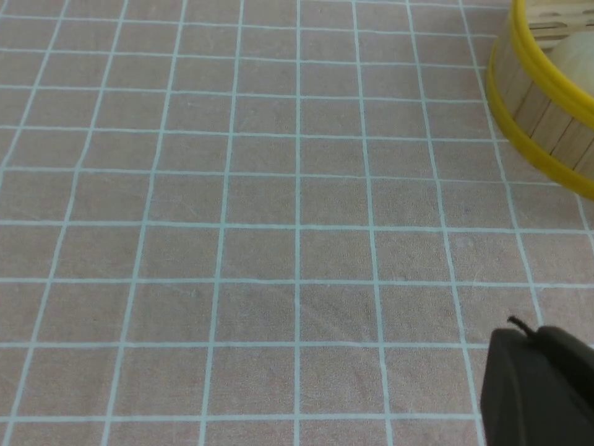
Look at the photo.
The z-distance from the camera to point (48, 187) is 14.3 inches.
Point (137, 377) sits 11.7 inches from the camera.
The actual distance between point (48, 187) and point (167, 166) is close to 2.9 inches.
